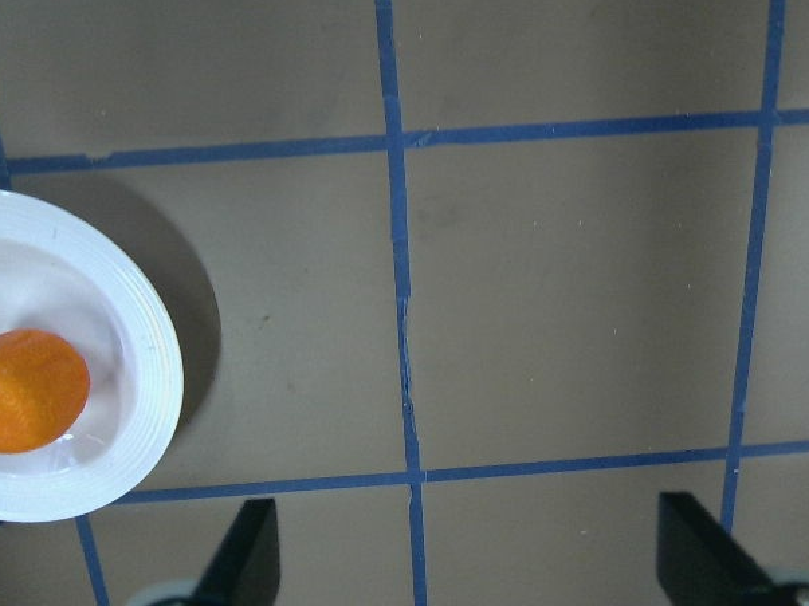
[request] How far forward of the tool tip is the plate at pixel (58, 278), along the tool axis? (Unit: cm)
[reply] 23.7
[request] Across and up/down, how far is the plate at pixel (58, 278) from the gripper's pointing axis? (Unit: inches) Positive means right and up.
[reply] -9.4, 1.4
